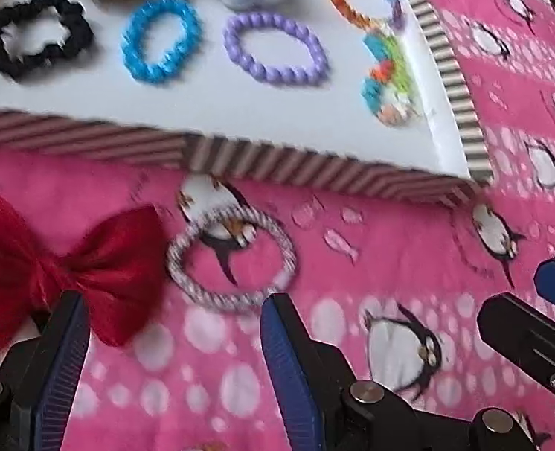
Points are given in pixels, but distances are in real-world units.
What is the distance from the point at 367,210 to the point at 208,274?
0.101m

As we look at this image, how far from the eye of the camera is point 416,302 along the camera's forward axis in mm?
247

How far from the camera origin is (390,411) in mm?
78

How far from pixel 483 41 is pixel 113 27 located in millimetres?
349

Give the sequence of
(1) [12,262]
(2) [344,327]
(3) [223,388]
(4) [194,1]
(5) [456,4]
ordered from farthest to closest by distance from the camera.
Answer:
(5) [456,4], (4) [194,1], (2) [344,327], (3) [223,388], (1) [12,262]

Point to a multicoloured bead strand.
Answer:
(387, 75)

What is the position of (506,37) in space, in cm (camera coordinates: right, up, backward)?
(25.7, 19.0, -42.0)

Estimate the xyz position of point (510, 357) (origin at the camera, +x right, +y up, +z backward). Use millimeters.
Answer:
(82, -45, -139)

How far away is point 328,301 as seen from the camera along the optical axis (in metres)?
0.229

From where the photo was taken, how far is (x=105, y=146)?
0.202 meters

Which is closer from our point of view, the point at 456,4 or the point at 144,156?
the point at 144,156

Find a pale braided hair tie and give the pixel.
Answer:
[228,260]

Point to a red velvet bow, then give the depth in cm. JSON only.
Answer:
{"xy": [45, 274], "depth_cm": 16.7}

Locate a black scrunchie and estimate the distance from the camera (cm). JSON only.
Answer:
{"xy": [39, 37], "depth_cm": 23.3}

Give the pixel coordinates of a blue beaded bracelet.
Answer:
(162, 39)

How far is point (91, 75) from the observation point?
235 millimetres

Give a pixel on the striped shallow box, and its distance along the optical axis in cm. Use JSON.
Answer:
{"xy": [178, 149], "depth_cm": 20.8}

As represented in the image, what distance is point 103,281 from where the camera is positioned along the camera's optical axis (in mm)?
180

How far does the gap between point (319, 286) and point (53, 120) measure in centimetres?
15.0

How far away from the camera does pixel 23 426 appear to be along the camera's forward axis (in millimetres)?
64

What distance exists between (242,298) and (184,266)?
31 millimetres

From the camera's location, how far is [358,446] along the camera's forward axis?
7.4 centimetres

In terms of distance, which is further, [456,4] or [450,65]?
[456,4]
